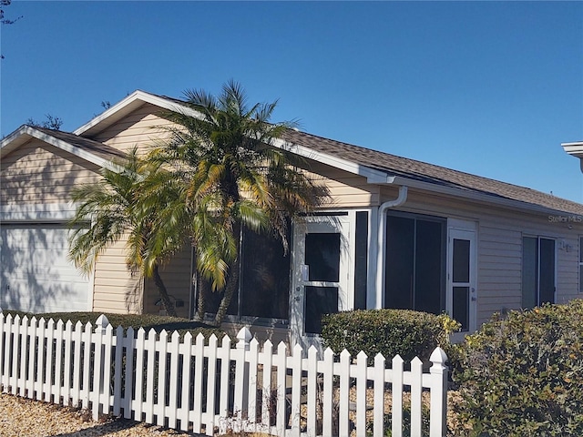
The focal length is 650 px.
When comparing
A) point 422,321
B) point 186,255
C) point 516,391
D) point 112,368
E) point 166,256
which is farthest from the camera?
point 186,255

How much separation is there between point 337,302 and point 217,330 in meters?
2.81

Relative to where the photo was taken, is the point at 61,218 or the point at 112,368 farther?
the point at 61,218

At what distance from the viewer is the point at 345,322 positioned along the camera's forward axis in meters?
8.64

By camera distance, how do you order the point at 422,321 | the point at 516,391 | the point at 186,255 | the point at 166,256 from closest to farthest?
the point at 516,391 → the point at 422,321 → the point at 166,256 → the point at 186,255

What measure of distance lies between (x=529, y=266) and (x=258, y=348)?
10320 millimetres

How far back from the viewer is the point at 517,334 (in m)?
5.04

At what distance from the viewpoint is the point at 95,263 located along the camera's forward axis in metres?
12.1

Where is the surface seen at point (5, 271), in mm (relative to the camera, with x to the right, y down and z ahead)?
(-6089, 1136, 13789)

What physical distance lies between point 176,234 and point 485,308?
678 cm

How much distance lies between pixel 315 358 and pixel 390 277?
484 cm

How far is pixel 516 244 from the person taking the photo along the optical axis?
45.9 ft

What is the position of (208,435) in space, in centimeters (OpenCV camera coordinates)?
(-81, 212, 632)

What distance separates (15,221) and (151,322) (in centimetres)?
659

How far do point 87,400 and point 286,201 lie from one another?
409 centimetres

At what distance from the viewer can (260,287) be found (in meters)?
11.0

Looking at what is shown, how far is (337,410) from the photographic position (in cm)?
599

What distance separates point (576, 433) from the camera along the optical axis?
4707mm

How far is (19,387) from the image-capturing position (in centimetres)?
815

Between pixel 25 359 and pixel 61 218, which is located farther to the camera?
pixel 61 218

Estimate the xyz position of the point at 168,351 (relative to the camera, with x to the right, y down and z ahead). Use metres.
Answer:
(-1.27, 1.38, 6.68)

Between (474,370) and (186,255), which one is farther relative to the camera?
(186,255)

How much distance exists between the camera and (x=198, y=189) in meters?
9.12
